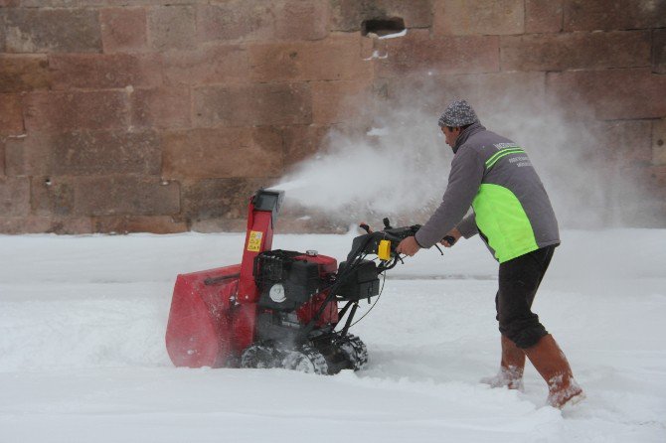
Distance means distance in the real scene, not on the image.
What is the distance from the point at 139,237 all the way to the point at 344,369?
21.8ft

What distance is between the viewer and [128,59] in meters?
14.2

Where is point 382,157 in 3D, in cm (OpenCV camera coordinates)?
(48, -63, 1420)

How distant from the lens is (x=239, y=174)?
14312 mm

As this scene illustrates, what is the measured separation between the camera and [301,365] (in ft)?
26.0

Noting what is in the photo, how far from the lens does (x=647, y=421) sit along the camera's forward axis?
6.70 m

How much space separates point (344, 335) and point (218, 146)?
608 centimetres

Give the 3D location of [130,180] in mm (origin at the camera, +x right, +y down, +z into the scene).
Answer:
(-1997, -407, 14367)

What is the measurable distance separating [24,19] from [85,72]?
2.54 feet

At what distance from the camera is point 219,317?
823cm

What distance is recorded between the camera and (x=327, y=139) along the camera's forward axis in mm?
14195

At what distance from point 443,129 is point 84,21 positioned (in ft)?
23.2

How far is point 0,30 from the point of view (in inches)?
558

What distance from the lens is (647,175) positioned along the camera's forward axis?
13.8m

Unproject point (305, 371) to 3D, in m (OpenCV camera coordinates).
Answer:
(-0.15, 0.82, 7.89)

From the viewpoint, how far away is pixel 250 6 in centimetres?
1402

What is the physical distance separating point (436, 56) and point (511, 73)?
73 centimetres

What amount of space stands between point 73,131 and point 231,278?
6153mm
